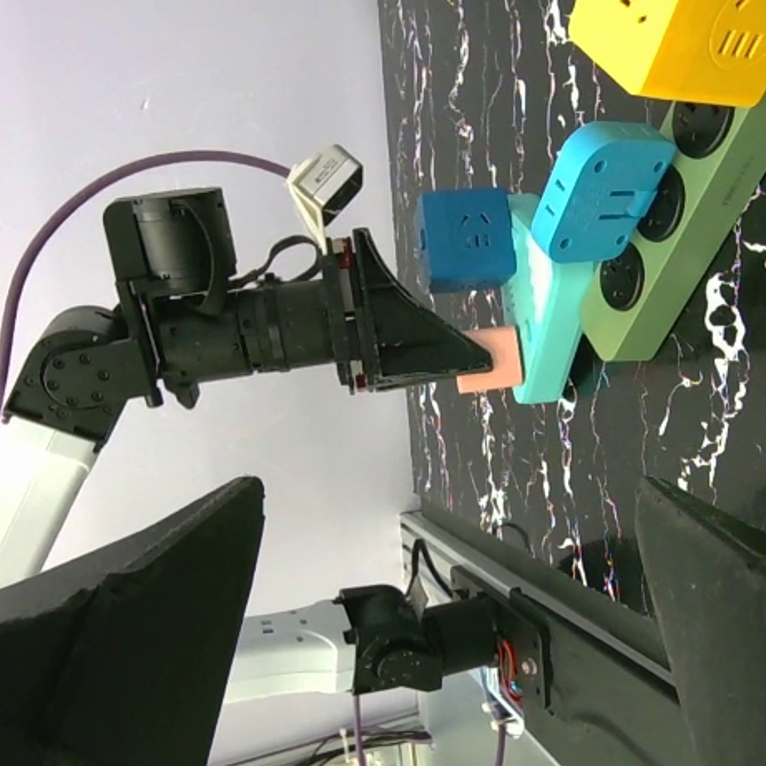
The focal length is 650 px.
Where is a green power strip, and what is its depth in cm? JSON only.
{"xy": [723, 178], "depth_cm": 28.5}
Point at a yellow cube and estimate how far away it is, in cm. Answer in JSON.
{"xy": [687, 50], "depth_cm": 22.2}
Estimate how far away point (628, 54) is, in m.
0.231
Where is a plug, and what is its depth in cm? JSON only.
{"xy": [608, 170], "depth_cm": 28.2}
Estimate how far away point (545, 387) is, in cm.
45.0
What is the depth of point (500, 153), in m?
0.529
